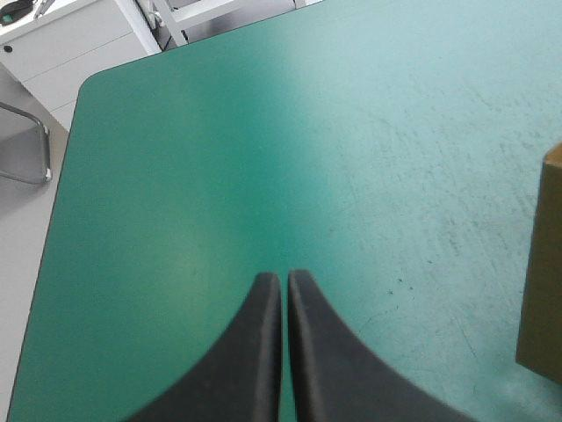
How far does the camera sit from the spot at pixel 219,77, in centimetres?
59.9 centimetres or so.

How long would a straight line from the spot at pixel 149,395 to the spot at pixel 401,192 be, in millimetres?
Approximately 294 millimetres.

